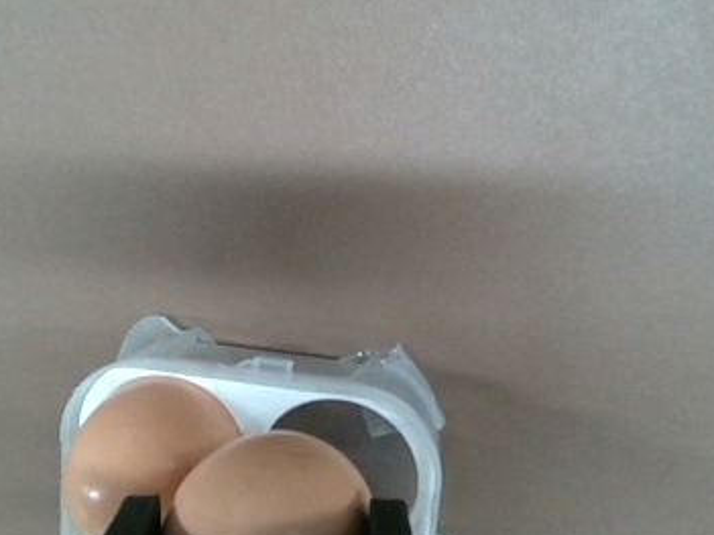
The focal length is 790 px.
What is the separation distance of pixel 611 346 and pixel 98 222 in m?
0.153

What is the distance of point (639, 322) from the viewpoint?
0.219m

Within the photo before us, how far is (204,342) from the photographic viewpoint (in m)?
0.234

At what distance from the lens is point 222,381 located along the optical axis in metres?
0.206

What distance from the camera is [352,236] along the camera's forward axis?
22.5 cm

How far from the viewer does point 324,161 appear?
0.730 feet

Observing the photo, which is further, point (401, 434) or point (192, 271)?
point (192, 271)

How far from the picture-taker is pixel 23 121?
232mm

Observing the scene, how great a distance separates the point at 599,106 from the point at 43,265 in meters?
0.169

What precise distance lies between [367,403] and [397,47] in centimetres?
9.6

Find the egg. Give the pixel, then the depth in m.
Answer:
[265, 523], 0.145 m

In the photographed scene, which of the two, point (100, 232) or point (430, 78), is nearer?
point (430, 78)

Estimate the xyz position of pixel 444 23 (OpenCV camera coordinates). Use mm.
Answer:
(23, -66, 212)

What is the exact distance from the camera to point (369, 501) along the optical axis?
0.522 ft

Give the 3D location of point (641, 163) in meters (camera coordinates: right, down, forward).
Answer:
(0.075, -0.028, 0.212)

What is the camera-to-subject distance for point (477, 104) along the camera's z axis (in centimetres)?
21.5

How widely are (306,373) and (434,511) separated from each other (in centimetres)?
4.9
